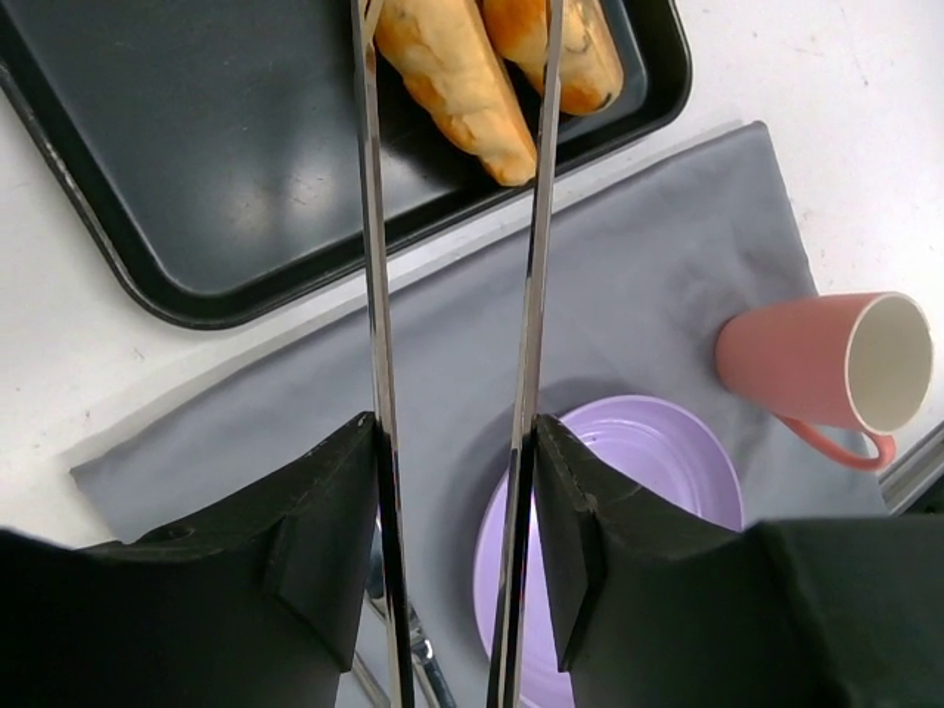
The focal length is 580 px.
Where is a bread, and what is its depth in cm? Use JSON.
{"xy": [434, 40], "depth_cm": 24.4}
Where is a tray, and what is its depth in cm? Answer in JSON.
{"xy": [192, 124], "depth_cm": 26.4}
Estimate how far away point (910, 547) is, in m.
0.033
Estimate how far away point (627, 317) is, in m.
0.367
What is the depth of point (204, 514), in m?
0.086
